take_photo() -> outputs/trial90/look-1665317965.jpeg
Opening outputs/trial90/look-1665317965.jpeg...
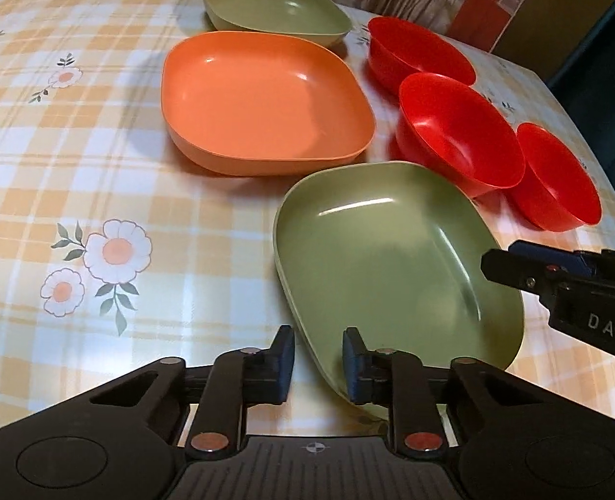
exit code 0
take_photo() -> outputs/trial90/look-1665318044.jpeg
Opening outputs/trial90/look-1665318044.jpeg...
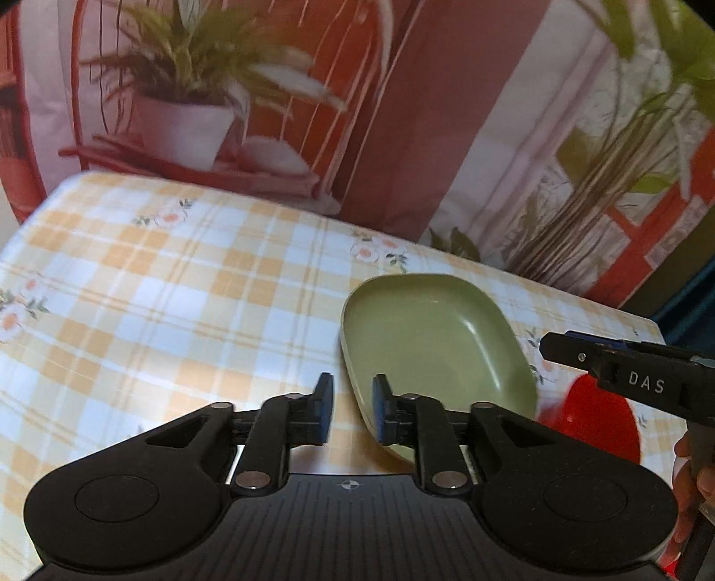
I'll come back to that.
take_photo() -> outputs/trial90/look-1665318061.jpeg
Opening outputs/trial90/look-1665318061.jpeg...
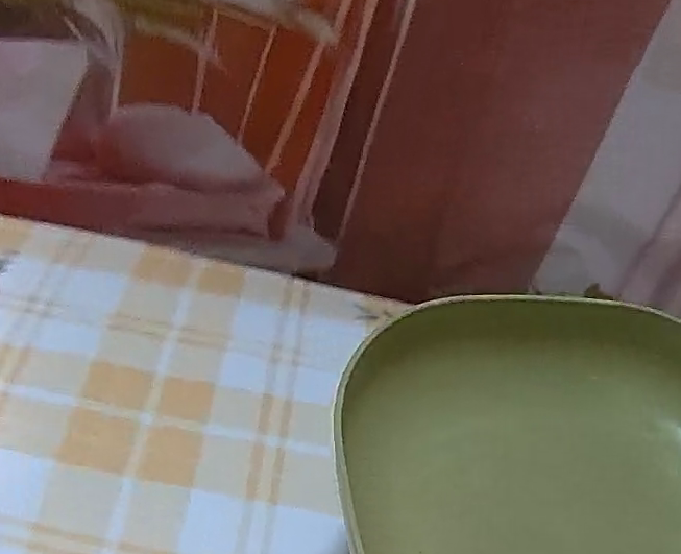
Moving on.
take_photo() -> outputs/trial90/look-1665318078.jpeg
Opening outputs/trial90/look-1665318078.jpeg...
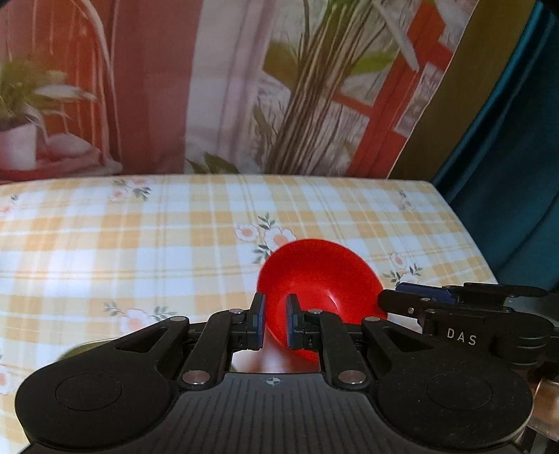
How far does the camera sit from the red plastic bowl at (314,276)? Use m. 0.235
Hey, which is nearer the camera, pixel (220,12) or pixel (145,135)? pixel (220,12)
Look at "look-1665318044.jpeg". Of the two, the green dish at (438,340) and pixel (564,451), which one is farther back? green dish at (438,340)
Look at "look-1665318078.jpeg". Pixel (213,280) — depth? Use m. 0.251
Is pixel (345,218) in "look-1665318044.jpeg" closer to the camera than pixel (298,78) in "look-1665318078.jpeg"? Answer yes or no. no
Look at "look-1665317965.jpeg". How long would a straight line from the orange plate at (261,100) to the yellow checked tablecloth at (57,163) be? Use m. 0.160
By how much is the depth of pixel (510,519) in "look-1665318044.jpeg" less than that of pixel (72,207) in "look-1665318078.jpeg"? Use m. 0.211
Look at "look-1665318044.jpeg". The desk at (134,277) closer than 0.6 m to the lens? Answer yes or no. yes
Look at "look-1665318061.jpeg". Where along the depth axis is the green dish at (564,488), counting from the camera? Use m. 0.209
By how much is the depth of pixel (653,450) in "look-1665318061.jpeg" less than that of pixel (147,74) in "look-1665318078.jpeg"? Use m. 0.058
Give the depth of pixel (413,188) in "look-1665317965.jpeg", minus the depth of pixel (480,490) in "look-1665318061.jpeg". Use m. 0.037
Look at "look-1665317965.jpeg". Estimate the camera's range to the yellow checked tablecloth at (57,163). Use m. 0.195
